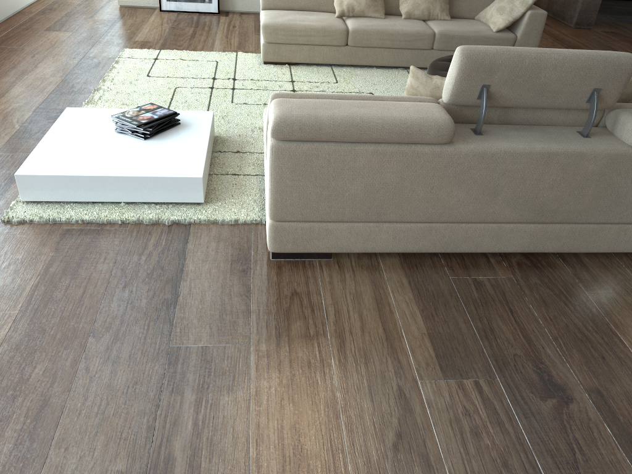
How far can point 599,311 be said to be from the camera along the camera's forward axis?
236cm

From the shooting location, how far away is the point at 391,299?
2.34 m

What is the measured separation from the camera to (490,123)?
8.28ft

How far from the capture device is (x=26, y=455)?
1.63 meters

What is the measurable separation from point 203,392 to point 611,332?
1.65 meters

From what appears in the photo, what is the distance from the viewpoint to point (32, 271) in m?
2.34

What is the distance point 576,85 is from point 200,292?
1834 millimetres

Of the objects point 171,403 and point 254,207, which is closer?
point 171,403

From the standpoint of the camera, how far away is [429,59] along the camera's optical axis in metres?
5.05

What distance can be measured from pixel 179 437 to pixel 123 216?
1.35m

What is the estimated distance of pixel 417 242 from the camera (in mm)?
2518

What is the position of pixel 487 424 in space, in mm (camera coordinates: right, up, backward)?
(575, -627, -1832)

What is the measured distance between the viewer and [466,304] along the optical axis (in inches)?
92.3

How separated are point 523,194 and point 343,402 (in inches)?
49.1

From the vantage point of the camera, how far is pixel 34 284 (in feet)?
7.46

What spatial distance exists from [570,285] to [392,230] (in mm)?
858

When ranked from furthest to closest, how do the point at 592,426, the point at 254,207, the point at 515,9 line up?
the point at 515,9
the point at 254,207
the point at 592,426

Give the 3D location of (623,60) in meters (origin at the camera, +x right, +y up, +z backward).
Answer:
(1.29, 0.74, -2.30)

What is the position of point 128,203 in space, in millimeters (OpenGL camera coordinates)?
(-966, 173, -2814)

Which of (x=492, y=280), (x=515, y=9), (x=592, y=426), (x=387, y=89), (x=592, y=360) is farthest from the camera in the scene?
(x=515, y=9)

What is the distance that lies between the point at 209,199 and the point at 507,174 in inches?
58.6

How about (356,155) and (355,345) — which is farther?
(356,155)
